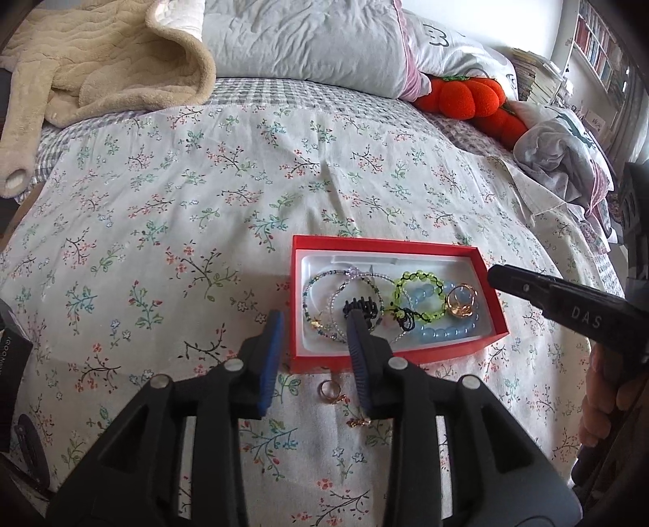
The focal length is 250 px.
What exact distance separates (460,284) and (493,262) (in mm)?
153

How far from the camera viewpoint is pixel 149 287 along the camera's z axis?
0.632ft

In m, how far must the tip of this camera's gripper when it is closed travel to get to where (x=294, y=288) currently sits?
0.034

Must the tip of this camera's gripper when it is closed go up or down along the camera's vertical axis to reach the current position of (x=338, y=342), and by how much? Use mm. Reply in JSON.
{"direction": "down", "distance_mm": 24}

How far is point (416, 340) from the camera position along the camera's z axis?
0.160 m

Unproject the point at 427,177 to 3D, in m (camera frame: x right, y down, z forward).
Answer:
(0.200, -0.137, 0.391)

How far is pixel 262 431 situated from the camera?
145mm

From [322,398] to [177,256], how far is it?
0.182 meters

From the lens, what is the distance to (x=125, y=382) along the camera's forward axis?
0.135m

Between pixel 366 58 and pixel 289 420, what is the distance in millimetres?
717

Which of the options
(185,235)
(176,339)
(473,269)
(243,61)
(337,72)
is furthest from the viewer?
(337,72)

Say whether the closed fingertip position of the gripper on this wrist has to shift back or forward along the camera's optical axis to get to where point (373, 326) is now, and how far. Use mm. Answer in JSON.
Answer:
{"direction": "forward", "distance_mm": 37}

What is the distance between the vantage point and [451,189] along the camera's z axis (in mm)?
389

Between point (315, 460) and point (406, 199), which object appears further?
point (406, 199)

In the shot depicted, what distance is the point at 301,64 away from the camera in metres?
0.498

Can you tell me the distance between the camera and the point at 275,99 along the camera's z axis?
0.396m

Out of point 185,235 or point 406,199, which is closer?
point 185,235

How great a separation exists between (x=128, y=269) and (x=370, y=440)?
0.264 metres

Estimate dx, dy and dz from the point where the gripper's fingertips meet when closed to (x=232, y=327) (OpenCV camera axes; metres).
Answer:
(-0.065, 0.023, 0.057)

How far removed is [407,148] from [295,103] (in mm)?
217

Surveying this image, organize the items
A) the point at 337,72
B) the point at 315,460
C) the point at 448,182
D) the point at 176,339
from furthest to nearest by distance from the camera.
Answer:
the point at 337,72 > the point at 448,182 > the point at 176,339 > the point at 315,460

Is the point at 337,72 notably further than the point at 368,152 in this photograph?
Yes

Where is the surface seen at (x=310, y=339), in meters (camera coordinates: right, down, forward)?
(-0.002, 0.055, 0.158)

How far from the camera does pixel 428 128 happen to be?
0.482m

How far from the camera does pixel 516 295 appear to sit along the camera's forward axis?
134 mm

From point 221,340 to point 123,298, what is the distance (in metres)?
0.107

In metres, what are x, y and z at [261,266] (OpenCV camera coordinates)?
(-0.047, 0.010, 0.226)
